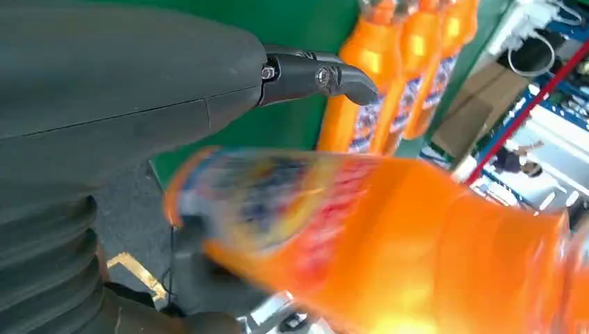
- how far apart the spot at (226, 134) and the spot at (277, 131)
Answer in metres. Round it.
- It's about 0.08 m.
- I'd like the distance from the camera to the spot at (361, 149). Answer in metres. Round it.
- It's about 0.43 m away.
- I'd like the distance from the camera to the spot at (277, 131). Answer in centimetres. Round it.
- 38 cm.
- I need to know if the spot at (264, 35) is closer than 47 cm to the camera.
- Yes
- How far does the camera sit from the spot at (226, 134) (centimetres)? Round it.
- It's about 33 cm away.
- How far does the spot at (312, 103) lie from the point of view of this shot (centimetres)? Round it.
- About 39 cm from the camera.
